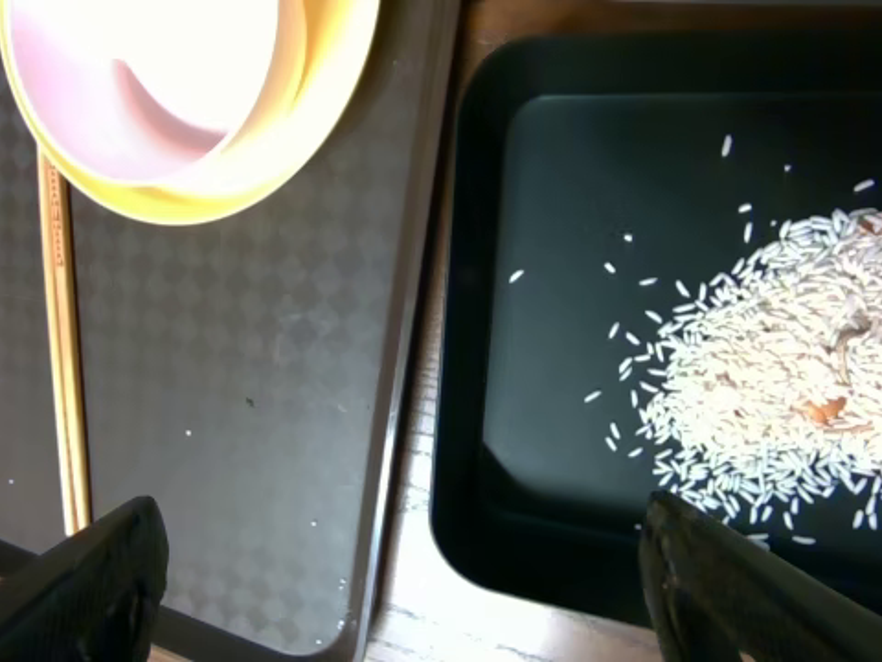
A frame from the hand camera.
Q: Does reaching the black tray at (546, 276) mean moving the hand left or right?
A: Right
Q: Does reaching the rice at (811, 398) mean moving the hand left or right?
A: Right
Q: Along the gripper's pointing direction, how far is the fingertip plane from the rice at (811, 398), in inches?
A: 4.0 inches
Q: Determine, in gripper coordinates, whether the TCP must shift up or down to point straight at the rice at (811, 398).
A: Down
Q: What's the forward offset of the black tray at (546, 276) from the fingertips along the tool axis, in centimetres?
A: 14.3 centimetres
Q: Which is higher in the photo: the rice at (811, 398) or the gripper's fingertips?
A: The rice at (811, 398)
